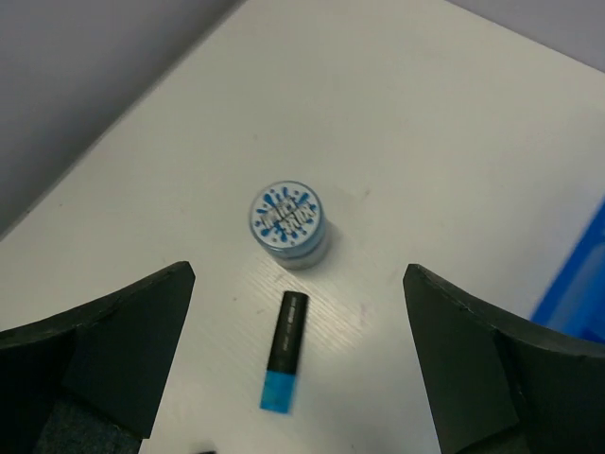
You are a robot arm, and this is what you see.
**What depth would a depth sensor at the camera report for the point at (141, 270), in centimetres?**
It's about 38.5 centimeters away.

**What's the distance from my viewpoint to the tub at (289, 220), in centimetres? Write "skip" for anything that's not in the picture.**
The depth is 30.9 centimeters.

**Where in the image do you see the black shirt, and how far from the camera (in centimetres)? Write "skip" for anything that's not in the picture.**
skip

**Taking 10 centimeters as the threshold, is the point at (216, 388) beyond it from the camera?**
yes

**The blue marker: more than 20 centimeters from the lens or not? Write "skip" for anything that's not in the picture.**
yes

